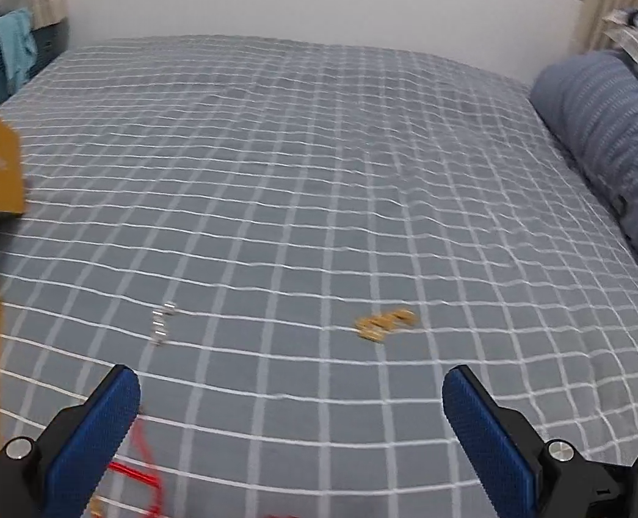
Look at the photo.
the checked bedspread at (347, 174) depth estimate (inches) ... 22
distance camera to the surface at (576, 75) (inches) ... 26
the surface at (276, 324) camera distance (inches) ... 13
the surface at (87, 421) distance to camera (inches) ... 3
